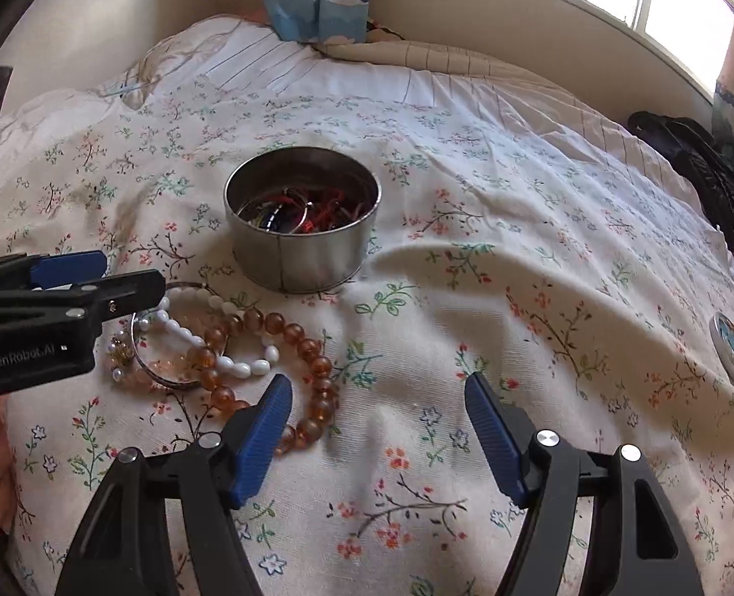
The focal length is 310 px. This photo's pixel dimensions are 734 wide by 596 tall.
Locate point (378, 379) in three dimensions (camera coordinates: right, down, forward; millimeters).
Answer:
(5, 40, 145)

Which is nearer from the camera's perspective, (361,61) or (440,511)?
(440,511)

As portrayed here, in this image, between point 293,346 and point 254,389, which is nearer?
point 254,389

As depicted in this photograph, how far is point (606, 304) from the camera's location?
14.7 cm

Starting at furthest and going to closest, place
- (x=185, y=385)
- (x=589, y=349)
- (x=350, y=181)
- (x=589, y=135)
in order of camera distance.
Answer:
(x=589, y=135) → (x=350, y=181) → (x=589, y=349) → (x=185, y=385)

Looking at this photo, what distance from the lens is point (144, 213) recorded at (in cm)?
18.4

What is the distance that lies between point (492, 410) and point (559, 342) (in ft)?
0.338

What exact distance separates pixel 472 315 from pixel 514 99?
0.617 meters

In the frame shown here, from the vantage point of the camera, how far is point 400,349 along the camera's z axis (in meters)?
0.155

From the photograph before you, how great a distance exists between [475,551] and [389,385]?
8.8 centimetres

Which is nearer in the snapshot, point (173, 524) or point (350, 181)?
point (173, 524)

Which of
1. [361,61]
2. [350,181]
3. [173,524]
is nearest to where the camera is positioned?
[173,524]

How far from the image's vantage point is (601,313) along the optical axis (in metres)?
0.146

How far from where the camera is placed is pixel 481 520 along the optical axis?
96 millimetres

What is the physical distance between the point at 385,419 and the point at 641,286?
247mm

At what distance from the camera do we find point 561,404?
133 mm

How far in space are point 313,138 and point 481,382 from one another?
27.9 centimetres

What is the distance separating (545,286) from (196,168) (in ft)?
0.971

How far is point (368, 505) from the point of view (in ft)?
0.329

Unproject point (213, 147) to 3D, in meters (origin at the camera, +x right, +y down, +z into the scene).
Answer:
(-0.161, -0.157, 0.262)

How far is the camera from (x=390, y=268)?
19.8cm

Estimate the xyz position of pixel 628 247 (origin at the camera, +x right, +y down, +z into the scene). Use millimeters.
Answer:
(260, -52, 218)

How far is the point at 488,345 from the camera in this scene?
15.6 cm
